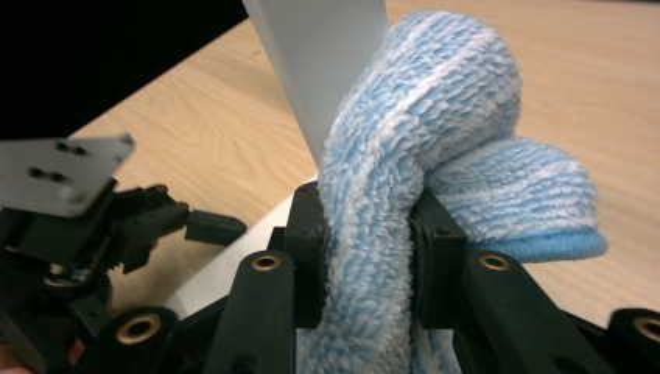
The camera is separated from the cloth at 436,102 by 7.6 centimetres.
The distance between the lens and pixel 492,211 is 8.9 centimetres.
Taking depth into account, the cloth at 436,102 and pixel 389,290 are 4.3 centimetres apart.
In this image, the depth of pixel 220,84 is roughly 43.1 centimetres.
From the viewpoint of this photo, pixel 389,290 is 7.4 centimetres away.
